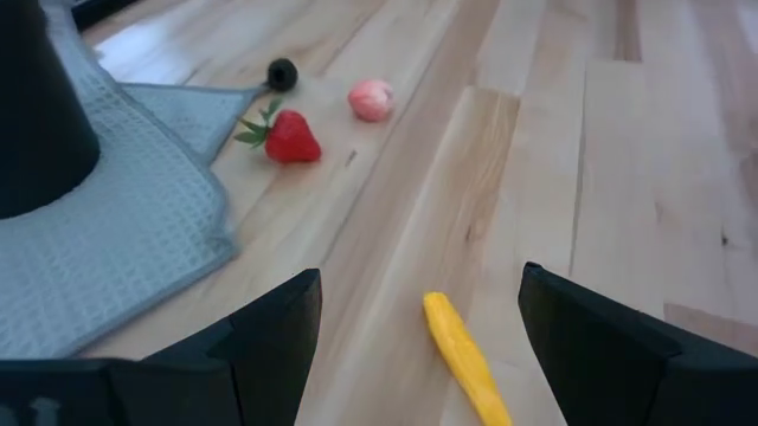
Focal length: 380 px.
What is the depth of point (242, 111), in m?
0.28
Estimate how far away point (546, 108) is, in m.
0.29
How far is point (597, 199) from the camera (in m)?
0.23
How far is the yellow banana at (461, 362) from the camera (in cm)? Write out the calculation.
Real size ≈ 1.5 cm
Endpoints: (450, 369), (481, 352)
Apparent size = sqrt((481 - 450)^2 + (369 - 352)^2) = 35 px
Depth = focal length * real size / apparent size = 380 * 1.5 / 35 = 16.3 cm
